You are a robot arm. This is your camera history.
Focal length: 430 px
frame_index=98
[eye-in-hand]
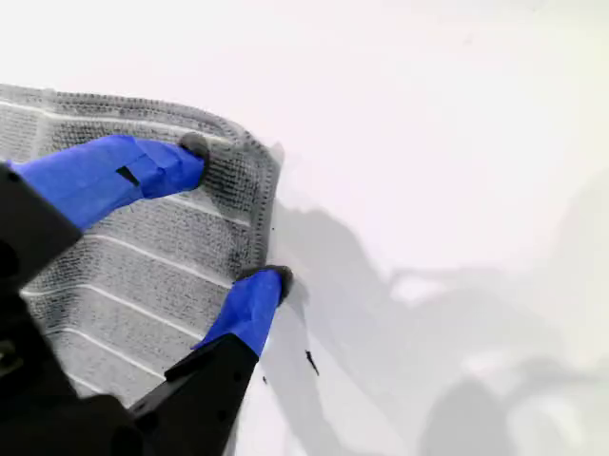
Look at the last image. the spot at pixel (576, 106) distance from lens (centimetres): 12.4
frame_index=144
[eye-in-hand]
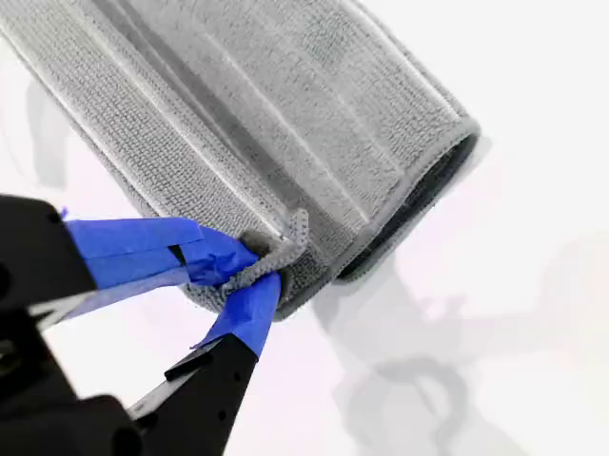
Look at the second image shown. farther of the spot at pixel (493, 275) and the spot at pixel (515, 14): spot at pixel (493, 275)
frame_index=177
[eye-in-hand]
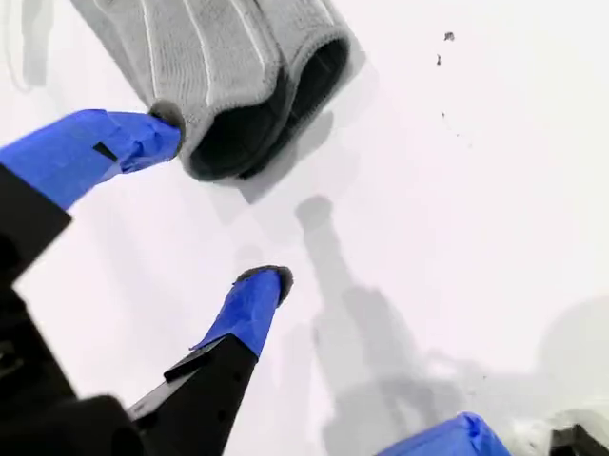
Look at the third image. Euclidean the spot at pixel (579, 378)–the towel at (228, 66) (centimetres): 17.5
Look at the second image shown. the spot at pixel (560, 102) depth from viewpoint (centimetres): 14.6
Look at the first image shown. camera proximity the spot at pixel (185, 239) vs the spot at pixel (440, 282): spot at pixel (440, 282)
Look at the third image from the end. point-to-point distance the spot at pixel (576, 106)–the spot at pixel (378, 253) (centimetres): 7.3
